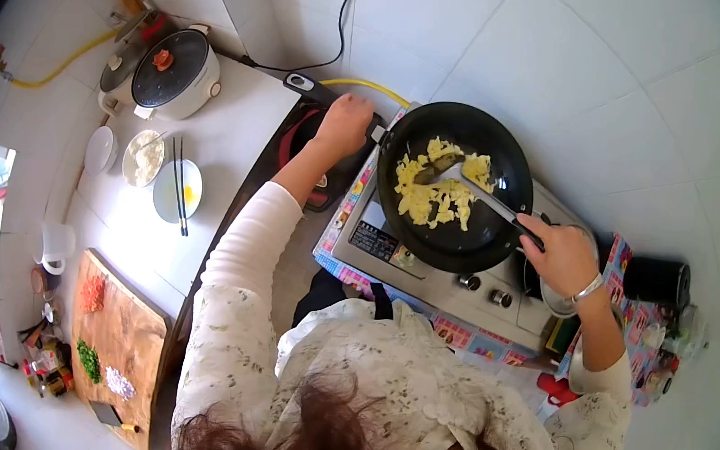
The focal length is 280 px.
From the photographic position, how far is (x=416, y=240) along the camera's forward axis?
51.0 cm

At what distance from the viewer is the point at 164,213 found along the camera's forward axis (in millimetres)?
527

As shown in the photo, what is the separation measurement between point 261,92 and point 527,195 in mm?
669

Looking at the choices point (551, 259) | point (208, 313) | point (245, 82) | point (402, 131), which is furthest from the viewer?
point (245, 82)

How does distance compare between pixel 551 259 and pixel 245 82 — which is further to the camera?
pixel 245 82

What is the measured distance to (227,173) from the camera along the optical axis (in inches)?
24.04

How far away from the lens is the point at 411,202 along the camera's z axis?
0.547 meters

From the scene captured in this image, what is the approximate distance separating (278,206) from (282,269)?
3.416 feet

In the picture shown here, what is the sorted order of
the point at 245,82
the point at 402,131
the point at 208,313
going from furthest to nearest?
the point at 245,82 > the point at 402,131 > the point at 208,313

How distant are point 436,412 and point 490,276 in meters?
0.546

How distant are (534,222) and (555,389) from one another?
174.9 cm

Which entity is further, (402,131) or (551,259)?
(402,131)

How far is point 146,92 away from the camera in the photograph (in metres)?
0.476

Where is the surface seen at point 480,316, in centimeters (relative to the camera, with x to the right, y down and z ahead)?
(30.6, 23.5, 64.5)

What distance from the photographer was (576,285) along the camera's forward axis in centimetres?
24.3

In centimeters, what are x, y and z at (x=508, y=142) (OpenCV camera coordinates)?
(29.4, -16.7, 48.7)

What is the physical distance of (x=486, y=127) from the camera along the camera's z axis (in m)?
0.492

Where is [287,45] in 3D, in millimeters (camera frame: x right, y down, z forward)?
(-239, -574, 747)

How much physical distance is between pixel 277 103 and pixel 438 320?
0.724 m

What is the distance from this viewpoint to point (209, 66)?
1.743 feet

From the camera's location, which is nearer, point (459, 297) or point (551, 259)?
point (551, 259)

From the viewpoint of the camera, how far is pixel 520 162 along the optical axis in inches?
19.28

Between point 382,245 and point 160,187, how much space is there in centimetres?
54.4
